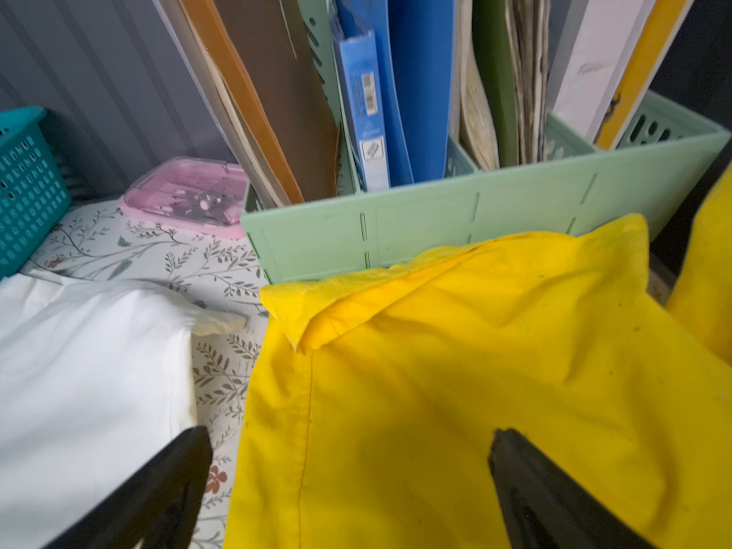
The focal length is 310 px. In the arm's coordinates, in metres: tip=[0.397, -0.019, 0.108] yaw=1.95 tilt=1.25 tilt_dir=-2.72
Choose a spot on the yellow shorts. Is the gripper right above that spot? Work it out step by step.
Yellow shorts: at (450, 356)
Spot straight below the gripper: (376, 509)
Gap right in the image ≈ 0.054 m
Gap up in the image ≈ 0.080 m
Image right, in the arm's axes = (cos(yaw), sin(yaw)) = (cos(1.95), sin(1.95)) = (-0.370, 0.929)
Image up, in the arm's axes = (-sin(yaw), cos(yaw)) = (-0.929, -0.370)
Move = gap right × image right + gap up × image up = 0.054 × (-0.370, 0.929) + 0.080 × (-0.929, -0.370) = (-0.094, 0.021) m
Target = tip + move = (0.397, -0.019) + (-0.094, 0.021) = (0.303, 0.002) m
Distance to move = √((-0.094)² + 0.021²) = 0.096 m
Lined up (within 0.02 m)? 0.096 ≥ 0.02, so no
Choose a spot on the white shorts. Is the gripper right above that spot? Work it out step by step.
White shorts: at (46, 371)
Spot straight below the gripper: (376, 509)
Gap right in the image ≈ -0.266 m
Gap up in the image ≈ 0.087 m
Image right, in the arm's axes = (cos(yaw), sin(yaw)) = (cos(1.95), sin(1.95)) = (-0.370, 0.929)
Image up, in the arm's axes = (-sin(yaw), cos(yaw)) = (-0.929, -0.370)
Move = gap right × image right + gap up × image up = -0.266 × (-0.370, 0.929) + 0.087 × (-0.929, -0.370) = (0.018, -0.279) m
Target = tip + move = (0.397, -0.019) + (0.018, -0.279) = (0.415, -0.298) m
Distance to move = √(0.018² + (-0.279)²) = 0.280 m
Lined up (within 0.02 m)? 0.280 ≥ 0.02, so no
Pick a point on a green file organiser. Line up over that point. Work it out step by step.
Green file organiser: at (450, 218)
Spot straight below the gripper: (376, 509)
Gap right in the image ≈ 0.063 m
Gap up in the image ≈ 0.149 m
Image right, in the arm's axes = (cos(yaw), sin(yaw)) = (cos(1.95), sin(1.95)) = (-0.370, 0.929)
Image up, in the arm's axes = (-sin(yaw), cos(yaw)) = (-0.929, -0.370)
Move = gap right × image right + gap up × image up = 0.063 × (-0.370, 0.929) + 0.149 × (-0.929, -0.370) = (-0.162, 0.003) m
Target = tip + move = (0.397, -0.019) + (-0.162, 0.003) = (0.235, -0.016) m
Distance to move = √((-0.162)² + 0.003²) = 0.162 m
Lined up already (within 0.02 m)? 0.162 ≥ 0.02, so no
